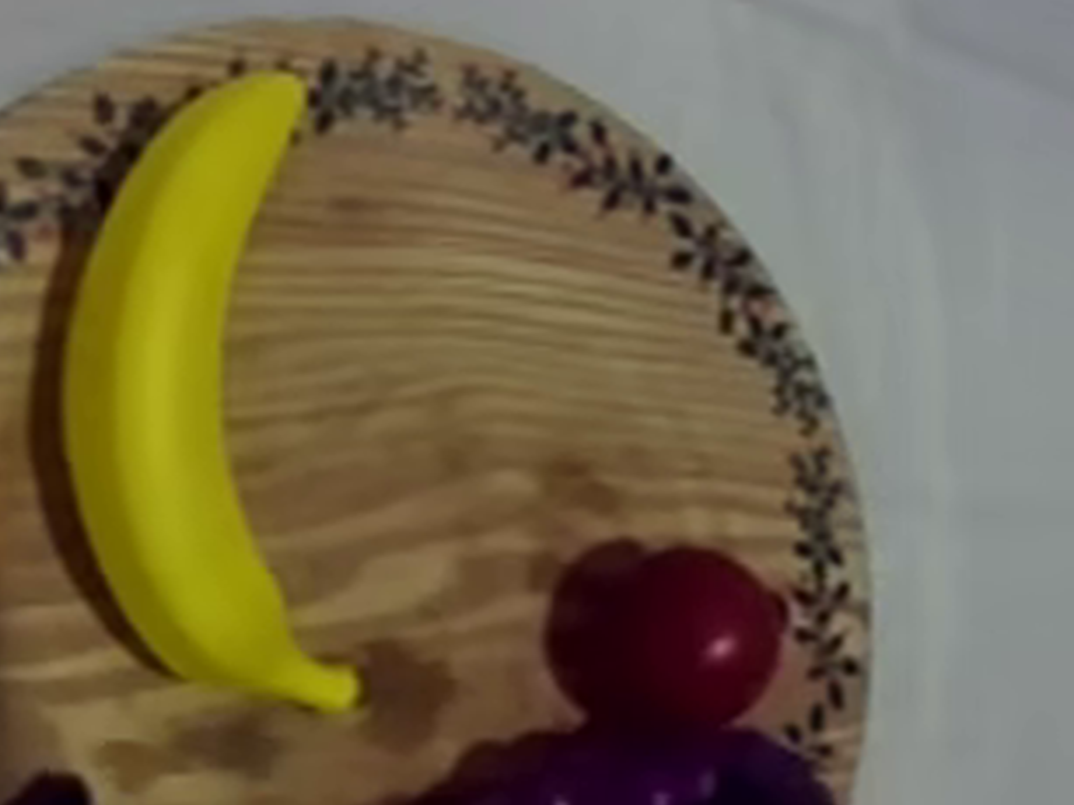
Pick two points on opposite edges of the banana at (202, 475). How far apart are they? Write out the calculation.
Actual size ≈ 13.2 cm
Edge pixels: (170, 121), (222, 685)
Size in pixels = √((222 − 170)² + (685 − 121)²) = 566 px
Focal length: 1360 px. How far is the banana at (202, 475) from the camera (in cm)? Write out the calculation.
Distance = focal length × actual size / size in pixels = 1360 × 13.2 / 566 = 31.7 cm
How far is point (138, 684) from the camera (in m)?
0.328
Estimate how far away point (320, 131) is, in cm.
34.4
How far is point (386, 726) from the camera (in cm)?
35.5
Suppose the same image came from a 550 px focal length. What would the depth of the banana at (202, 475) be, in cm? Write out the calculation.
Distance = focal length × actual size / size in pixels = 550 × 13.2 / 566 = 12.8 cm
